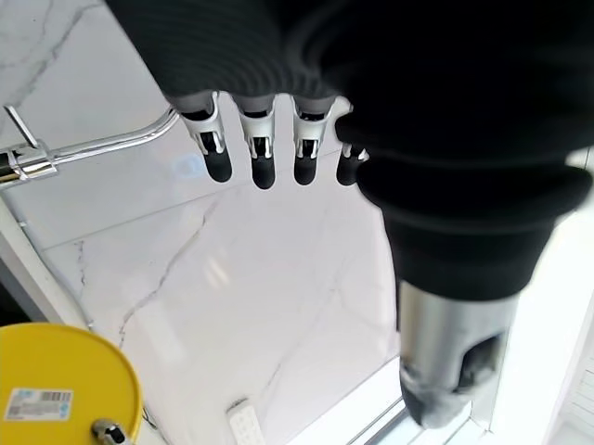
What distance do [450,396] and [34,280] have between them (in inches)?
20.37

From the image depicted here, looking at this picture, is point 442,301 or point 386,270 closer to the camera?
point 442,301

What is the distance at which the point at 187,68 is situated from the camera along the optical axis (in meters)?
0.08

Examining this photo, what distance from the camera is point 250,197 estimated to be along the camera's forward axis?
0.63 meters

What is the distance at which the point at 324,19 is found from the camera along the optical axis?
5.4cm

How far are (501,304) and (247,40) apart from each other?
0.267 feet

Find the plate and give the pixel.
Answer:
[58, 394]

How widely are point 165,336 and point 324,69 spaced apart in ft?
2.21

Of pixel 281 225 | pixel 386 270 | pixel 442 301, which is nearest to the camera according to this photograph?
pixel 442 301

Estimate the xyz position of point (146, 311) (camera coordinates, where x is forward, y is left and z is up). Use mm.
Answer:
(583, 308, -142)

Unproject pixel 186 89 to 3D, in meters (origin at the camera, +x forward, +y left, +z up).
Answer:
(0.087, 0.034, 0.045)

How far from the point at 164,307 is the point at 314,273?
0.37 meters

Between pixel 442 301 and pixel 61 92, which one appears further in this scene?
pixel 61 92

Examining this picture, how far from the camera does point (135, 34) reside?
69 millimetres

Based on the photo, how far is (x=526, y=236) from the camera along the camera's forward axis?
56 mm

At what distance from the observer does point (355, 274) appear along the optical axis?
0.87m

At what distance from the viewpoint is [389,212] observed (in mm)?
63

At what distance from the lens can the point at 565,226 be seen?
135.7cm
